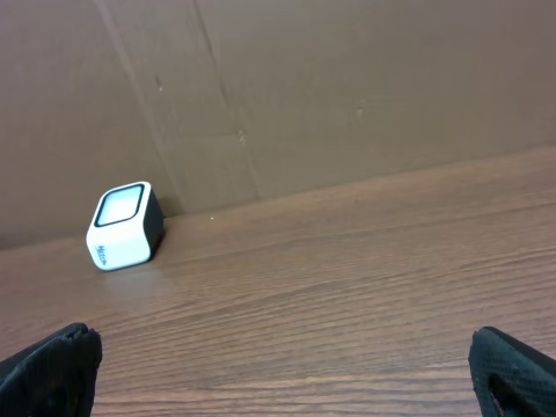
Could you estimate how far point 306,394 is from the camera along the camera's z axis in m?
0.29

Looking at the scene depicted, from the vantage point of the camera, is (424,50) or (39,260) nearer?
(424,50)

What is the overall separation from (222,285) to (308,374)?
0.594ft

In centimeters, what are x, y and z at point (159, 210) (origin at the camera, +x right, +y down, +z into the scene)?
(-19.7, 0.3, 63.5)

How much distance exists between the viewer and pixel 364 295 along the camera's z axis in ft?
1.22

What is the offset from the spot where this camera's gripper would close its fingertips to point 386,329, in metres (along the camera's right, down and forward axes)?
(0.092, 0.072, 0.231)

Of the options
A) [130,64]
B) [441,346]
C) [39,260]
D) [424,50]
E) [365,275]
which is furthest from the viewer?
[39,260]

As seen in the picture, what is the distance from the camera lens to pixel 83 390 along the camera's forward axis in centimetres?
9.2

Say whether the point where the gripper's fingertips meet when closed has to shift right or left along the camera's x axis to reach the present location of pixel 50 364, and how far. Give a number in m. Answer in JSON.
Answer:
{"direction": "left", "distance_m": 0.051}

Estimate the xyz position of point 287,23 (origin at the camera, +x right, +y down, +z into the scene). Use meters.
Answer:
(0.015, -0.262, 0.529)

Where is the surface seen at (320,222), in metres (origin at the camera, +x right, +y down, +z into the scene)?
(0.060, 0.020, 0.530)

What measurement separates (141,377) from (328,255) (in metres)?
0.24

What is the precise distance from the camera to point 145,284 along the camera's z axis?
51.2 cm

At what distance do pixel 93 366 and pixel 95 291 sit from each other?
0.49 meters

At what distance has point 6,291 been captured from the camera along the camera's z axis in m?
0.61

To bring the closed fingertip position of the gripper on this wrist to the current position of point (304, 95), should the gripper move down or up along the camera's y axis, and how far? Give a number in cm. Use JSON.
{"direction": "up", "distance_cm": 20.7}

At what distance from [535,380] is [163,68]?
61.5 centimetres

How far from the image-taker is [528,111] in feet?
1.74

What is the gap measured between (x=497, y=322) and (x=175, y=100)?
53.2cm

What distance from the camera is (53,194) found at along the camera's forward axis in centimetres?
73.2

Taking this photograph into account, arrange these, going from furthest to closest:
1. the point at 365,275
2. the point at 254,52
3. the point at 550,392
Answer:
the point at 254,52 → the point at 365,275 → the point at 550,392

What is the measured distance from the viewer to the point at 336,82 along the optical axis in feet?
1.82

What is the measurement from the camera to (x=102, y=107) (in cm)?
63.2

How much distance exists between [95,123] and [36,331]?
34.3 centimetres

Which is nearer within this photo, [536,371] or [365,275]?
[536,371]

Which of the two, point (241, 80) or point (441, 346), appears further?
point (241, 80)

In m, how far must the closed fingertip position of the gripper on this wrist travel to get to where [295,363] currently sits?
0.25
